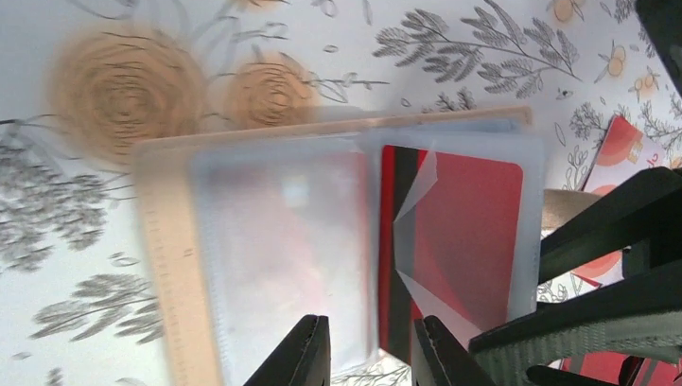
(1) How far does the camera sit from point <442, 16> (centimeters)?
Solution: 15.5 centimeters or so.
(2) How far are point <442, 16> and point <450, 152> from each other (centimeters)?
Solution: About 6.2 centimeters, straight-line.
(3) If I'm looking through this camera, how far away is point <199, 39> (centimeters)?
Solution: It's about 12.7 centimeters away.
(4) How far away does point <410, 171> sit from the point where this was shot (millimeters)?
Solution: It's 143 millimeters away.
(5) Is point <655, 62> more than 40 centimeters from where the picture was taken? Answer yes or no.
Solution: no
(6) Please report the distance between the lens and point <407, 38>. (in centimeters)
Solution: Somewhere near 15.2 centimeters.
